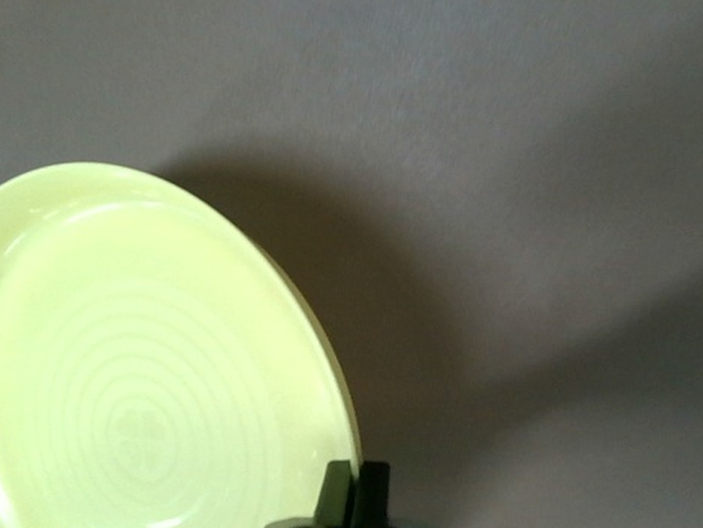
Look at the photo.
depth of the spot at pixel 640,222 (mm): 177
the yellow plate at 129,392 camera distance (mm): 222
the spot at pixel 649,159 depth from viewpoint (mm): 173
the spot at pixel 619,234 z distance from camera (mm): 180
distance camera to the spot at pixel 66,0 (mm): 234
